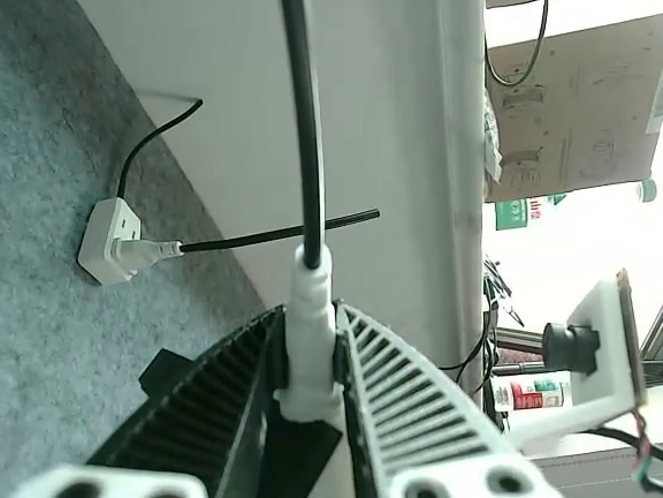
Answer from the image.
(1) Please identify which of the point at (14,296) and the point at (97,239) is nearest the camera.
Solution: the point at (14,296)
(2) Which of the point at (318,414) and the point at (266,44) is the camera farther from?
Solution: the point at (266,44)
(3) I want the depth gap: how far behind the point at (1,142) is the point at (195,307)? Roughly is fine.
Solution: about 185 millimeters
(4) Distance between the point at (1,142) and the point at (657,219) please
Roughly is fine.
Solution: about 1795 millimeters
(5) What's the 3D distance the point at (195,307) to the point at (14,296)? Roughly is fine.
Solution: about 202 millimeters
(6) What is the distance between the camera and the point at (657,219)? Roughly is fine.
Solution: about 1619 millimeters
